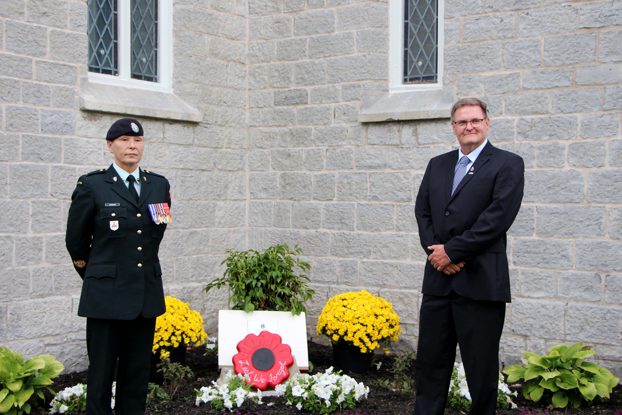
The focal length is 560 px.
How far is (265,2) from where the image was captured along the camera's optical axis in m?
6.08

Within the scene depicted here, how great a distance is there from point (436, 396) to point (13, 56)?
4.09 metres

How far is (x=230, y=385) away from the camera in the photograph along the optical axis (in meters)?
4.15

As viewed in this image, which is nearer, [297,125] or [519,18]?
[519,18]

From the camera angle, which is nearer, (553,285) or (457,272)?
(457,272)

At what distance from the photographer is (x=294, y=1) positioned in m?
5.91

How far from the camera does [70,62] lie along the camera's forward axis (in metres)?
4.84

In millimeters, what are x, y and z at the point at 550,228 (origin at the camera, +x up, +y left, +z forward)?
(-176, -2045, 4785)

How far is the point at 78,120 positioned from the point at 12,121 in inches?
20.9

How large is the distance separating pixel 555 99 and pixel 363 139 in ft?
5.83

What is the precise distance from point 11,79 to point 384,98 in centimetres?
332

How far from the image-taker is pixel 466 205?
127 inches

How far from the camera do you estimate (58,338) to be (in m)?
4.76

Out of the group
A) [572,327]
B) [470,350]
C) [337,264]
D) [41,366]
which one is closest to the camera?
[470,350]

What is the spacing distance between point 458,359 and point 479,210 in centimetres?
248

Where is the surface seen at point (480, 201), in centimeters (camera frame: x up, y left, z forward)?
(4, -97, 321)

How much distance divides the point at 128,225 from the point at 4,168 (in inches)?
75.0

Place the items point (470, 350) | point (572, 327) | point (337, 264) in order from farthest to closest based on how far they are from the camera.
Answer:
point (337, 264) → point (572, 327) → point (470, 350)

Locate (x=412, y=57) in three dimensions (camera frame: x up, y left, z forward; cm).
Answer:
(150, -101, 561)

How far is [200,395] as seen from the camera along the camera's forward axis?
4.17m

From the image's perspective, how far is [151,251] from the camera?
338 centimetres

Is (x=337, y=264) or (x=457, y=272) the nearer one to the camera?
(x=457, y=272)

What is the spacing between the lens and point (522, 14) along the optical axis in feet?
16.0
